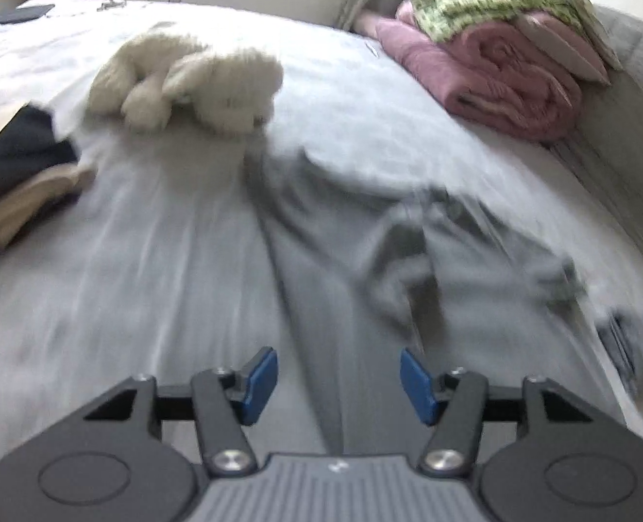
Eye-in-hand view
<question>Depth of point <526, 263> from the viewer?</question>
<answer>450 millimetres.</answer>
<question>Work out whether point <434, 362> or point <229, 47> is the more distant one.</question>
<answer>Point <229, 47>.</answer>
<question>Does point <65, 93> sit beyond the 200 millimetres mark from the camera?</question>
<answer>Yep.</answer>
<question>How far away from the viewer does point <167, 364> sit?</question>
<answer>222 millimetres.</answer>
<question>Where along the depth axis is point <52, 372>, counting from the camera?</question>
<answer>185 millimetres.</answer>
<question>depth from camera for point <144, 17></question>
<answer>809 millimetres.</answer>
